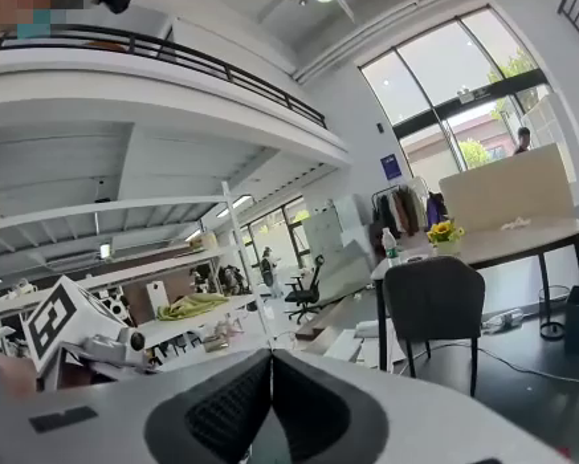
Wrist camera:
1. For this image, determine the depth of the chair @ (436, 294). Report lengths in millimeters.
About 683 millimeters from the camera.
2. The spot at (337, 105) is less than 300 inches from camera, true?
yes
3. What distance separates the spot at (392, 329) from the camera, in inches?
I'd estimate 60.5 inches.
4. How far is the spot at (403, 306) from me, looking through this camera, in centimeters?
It's 79.2 centimeters away.
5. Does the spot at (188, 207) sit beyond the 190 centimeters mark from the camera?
no
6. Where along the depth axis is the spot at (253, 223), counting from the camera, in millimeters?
It's 5981 millimeters away.
